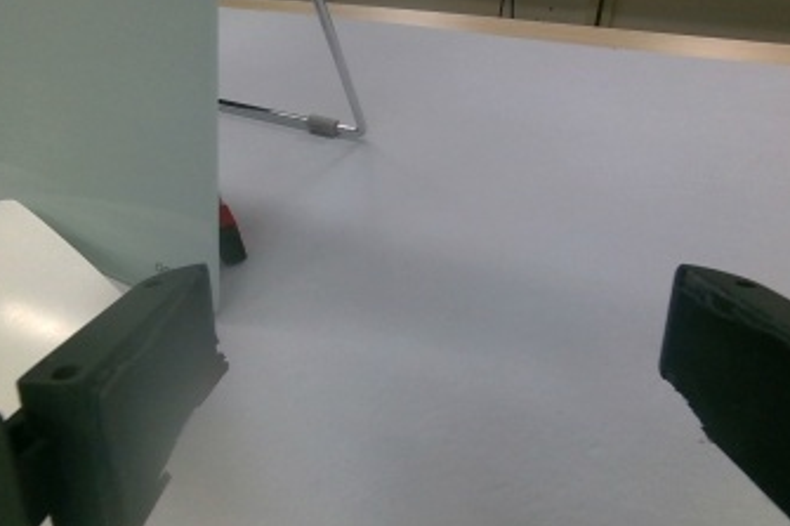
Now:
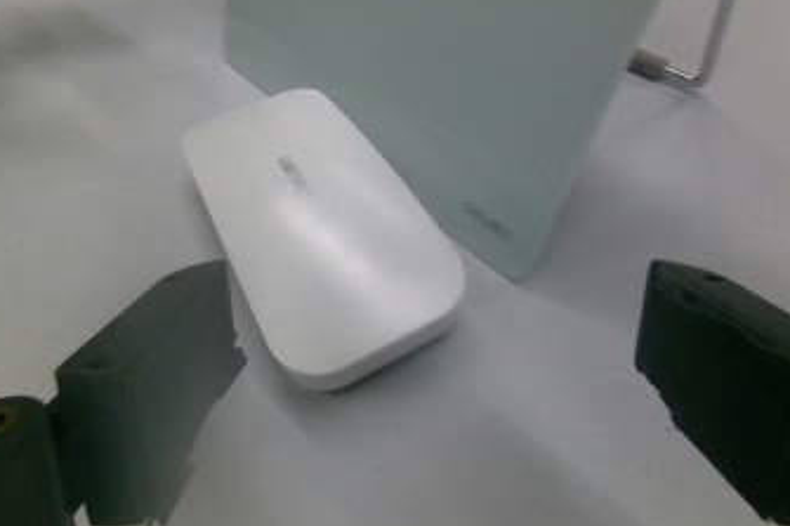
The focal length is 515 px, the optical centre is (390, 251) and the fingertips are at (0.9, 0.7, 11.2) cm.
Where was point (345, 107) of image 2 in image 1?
[35, 206]
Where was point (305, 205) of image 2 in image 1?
out of view
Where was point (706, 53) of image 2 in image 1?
[352, 108]
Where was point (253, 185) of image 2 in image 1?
out of view
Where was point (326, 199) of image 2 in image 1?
[1, 288]
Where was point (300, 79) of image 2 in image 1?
out of view
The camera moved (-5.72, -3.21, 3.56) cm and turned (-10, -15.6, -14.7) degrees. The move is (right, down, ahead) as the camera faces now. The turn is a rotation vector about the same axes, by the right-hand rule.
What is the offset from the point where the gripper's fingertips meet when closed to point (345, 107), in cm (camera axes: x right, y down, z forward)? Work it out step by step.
Match in image 1: (35, 206)
Lens distortion: small
With the camera's turn undone = (35, 206) rotated by (10, 15.6, 14.7) degrees = (233, 60)
Shift in x = 233 - 345 = -112 px
Pixels from centre = 233 - 390 = -157 px
Depth = (focal length * move right - pixels from centre * move ahead) / shift = (515 * (-5.72) - (-157) * 3.56) / (-112) = (-2945.8 - (-558.92)) / (-112) = -2386.88 / (-112) = 21.3 cm
Right of the camera = (x - centre x) * depth / focal length = (345 - 390) * 21.3 / 515 = -1.9 cm
Down from the camera = (y - centre y) * depth / focal length = (107 - 251) * 21.3 / 515 = -6.0 cm
Offset = (right, down, depth) - fingertips = (-1.9, -6.0, 21.3) - (0.9, 0.7, 11.2) = (-2.8, -6.7, 10.1) cm
Between the fingers? no
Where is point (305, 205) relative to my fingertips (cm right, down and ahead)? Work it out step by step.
Match in image 1: out of view, so can't triangulate
Depth ~ 17.1 cm
Right of the camera = (x - centre x) * depth / focal length = (305 - 390) * 17.1 / 515 = -2.8 cm
Down from the camera = (y - centre y) * depth / focal length = (205 - 251) * 17.1 / 515 = -1.5 cm
Offset = (right, down, depth) - fingertips = (-2.8, -1.5, 17.1) - (0.9, 0.7, 11.2) = (-3.7, -2.2, 5.9) cm
Between the fingers? no
